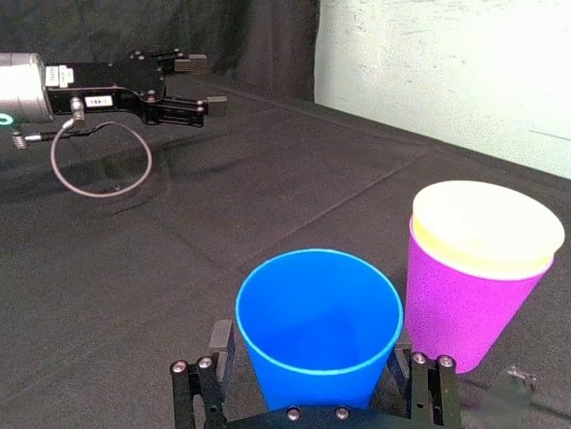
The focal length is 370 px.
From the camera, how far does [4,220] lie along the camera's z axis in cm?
34.0

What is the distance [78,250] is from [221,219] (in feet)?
0.392

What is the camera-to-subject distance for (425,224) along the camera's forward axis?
16.3 cm

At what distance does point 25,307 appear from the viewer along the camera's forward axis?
250mm

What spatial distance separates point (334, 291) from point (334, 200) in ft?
0.633

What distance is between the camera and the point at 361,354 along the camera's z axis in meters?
0.178

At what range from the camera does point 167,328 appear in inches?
9.19

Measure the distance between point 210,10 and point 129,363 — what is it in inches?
29.41

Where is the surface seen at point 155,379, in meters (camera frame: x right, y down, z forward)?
(-0.072, 0.092, 0.203)

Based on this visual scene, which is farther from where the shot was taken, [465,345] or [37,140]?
[37,140]

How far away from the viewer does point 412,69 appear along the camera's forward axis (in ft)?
2.443

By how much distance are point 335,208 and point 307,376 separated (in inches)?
9.49

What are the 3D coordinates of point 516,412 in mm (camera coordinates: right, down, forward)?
(116, 100, 183)

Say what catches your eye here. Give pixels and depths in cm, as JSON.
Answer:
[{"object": "purple cup", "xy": [463, 307], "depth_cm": 16.4}, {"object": "blue cup", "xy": [319, 321], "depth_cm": 18.8}]

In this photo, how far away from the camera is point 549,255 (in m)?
0.148

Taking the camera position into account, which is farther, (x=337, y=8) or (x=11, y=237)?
(x=337, y=8)

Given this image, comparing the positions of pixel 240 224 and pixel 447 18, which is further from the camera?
pixel 447 18

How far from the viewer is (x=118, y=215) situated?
1.127ft
